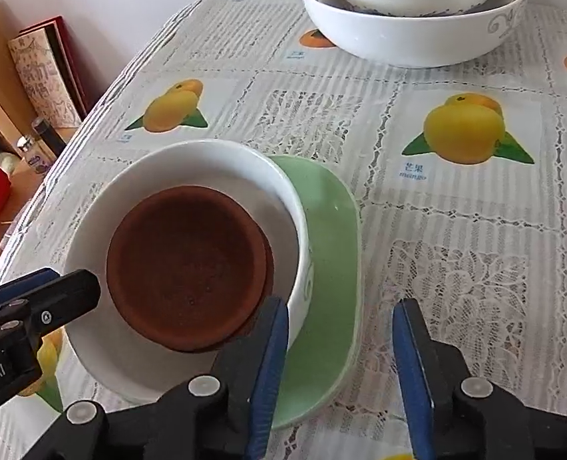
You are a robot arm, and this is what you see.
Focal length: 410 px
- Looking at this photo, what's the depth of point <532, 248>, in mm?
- 199 millimetres
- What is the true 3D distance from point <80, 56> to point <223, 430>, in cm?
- 77 centimetres
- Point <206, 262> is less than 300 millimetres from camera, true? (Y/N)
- Y
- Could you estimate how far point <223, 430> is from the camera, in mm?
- 70 millimetres
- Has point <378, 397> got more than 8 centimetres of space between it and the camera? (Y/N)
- Y
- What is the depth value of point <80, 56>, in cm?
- 64 centimetres
